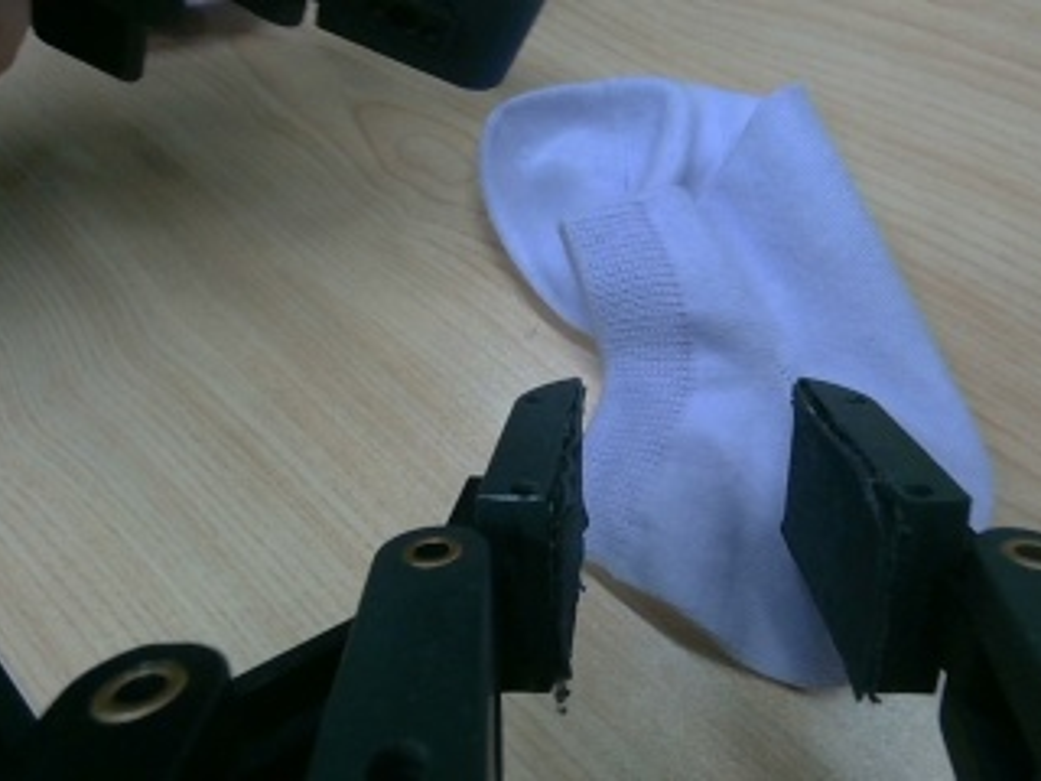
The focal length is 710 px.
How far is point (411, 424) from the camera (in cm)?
14.1
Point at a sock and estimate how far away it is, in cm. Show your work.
Position in the image: (688, 232)
Endpoints: (596, 414), (921, 319)
Apparent size = √((921 − 596)² + (414 − 319)²) = 339 px
Real size ≈ 6.3 cm
Distance = focal length × real size ÷ apparent size = 710 × 6.3 ÷ 339 = 13.2 cm
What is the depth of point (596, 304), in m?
0.134
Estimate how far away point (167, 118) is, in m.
0.190
